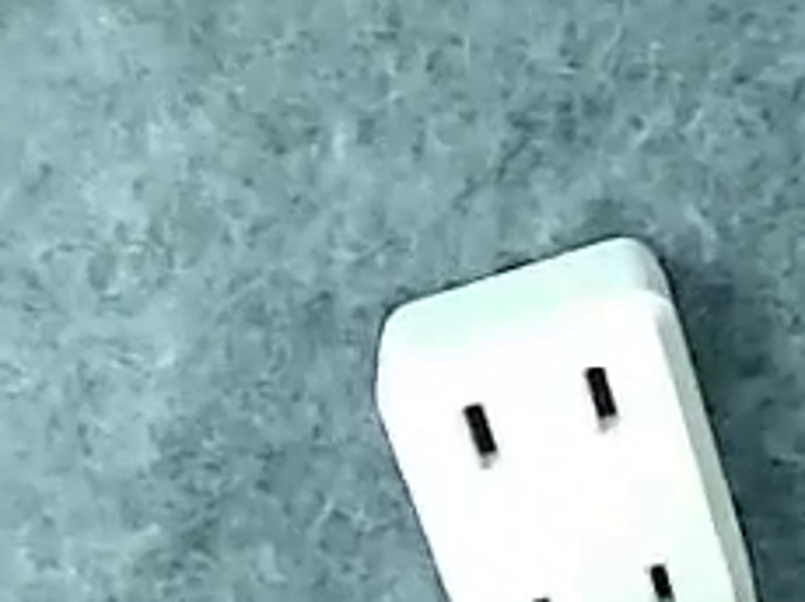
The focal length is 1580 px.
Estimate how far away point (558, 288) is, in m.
0.151
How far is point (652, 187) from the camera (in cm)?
16.1
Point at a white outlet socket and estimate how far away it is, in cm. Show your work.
Pixel: (572, 498)
Opposite edges: (436, 568), (724, 479)
Apparent size = sqrt((724 - 436)**2 + (568 - 479)**2) = 301 px
Actual size ~ 2.9 cm
Depth = focal length * actual size / apparent size = 1580 * 2.9 / 301 = 15.2 cm
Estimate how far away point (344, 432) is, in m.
0.173
